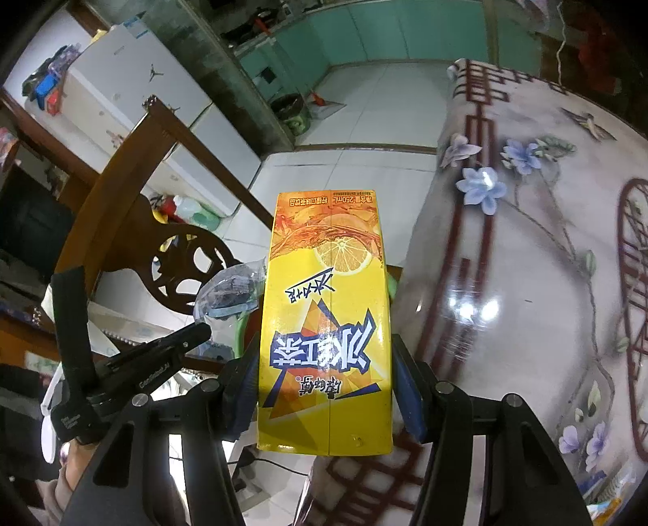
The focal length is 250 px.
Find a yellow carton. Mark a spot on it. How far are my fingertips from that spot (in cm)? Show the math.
Where the fingertips would meet: pixel (327, 342), depth ≈ 12.9 cm
Yellow carton: pixel (325, 367), depth ≈ 9.5 cm
Ahead = object depth - fingertip depth = 9.5 - 12.9 = -3.4 cm
Right of the fingertips ≈ -0.1 cm
Down from the fingertips ≈ 0.1 cm
Distance = √(ahead² + right² + down²) = √((-3.4)² + (-0.1)² + 0.1²) = 3.4 cm
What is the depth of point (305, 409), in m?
0.089
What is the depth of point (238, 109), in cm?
129.1
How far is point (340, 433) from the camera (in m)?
0.085
